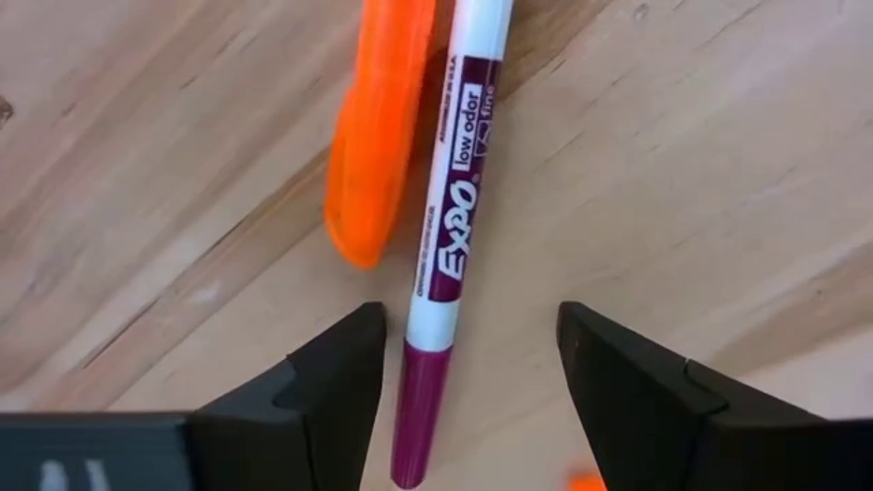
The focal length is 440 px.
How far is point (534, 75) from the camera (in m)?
0.074
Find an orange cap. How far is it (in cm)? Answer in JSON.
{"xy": [371, 150], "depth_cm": 7.2}
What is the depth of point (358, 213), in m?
0.077
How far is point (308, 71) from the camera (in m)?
0.074
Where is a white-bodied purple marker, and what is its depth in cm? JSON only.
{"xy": [480, 27], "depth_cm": 6.6}
